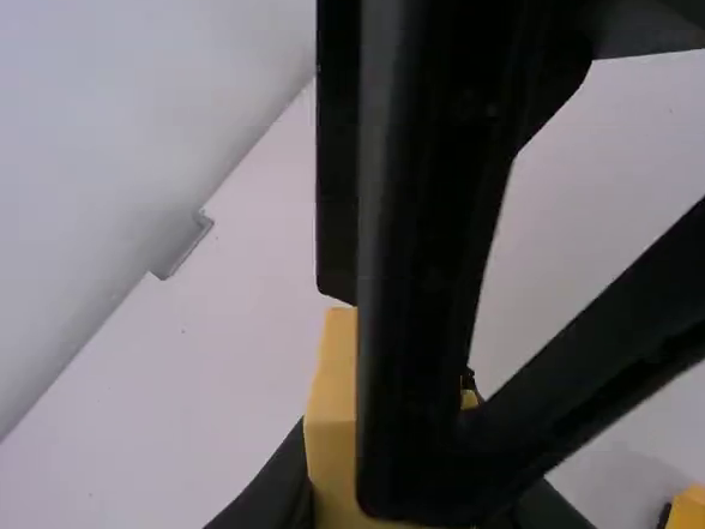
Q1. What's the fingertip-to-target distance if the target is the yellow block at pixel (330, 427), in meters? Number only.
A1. 0.04

